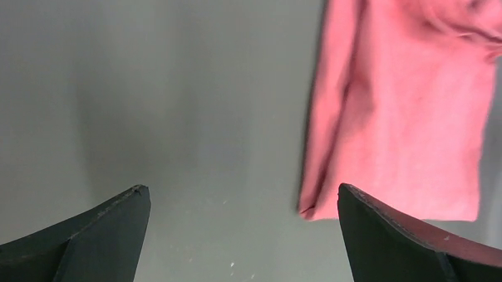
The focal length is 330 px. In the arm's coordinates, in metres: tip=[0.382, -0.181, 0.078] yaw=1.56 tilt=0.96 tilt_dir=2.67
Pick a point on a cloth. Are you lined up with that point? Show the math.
Cloth: at (412, 42)
Going straight down, the gripper lands at: (190, 178)
Error right in the picture ≈ 0.173 m
Error up in the picture ≈ 0.099 m
Picture right, in the arm's axes = (cos(yaw), sin(yaw)) = (cos(1.56), sin(1.56)) = (0.011, 1.000)
Picture up, in the arm's axes = (-sin(yaw), cos(yaw)) = (-1.000, 0.011)
Move = error right × picture right + error up × picture up = 0.173 × (0.011, 1.000) + 0.099 × (-1.000, 0.011) = (-0.097, 0.174) m
Goal = tip + move = (0.382, -0.181) + (-0.097, 0.174) = (0.285, -0.007) m
Length of the move = √((-0.097)² + 0.174²) = 0.199 m
Lined up (within 0.02 m)? 0.199 ≥ 0.02, so no
